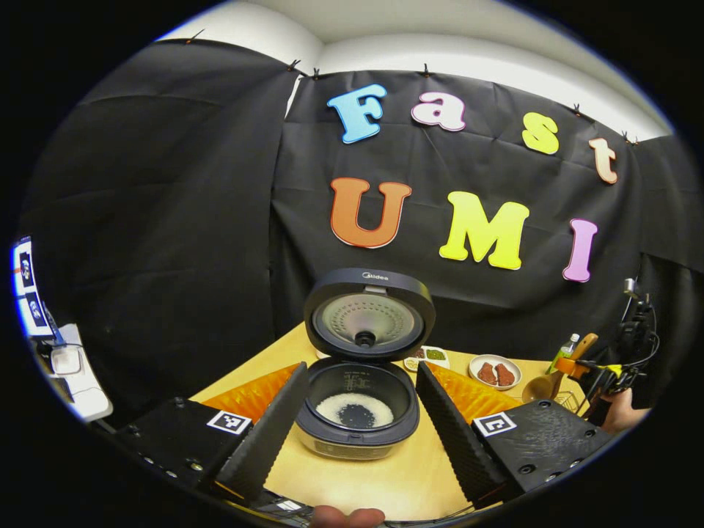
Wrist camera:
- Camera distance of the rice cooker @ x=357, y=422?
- Approx. 36.0 centimeters.
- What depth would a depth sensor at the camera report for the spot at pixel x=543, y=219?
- Approx. 66.9 centimeters.
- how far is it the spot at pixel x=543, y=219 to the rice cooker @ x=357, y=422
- Approx. 96.7 centimeters.
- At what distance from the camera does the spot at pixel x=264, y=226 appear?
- Approx. 93.2 centimeters.
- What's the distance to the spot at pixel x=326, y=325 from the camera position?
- Approx. 40.8 centimeters.
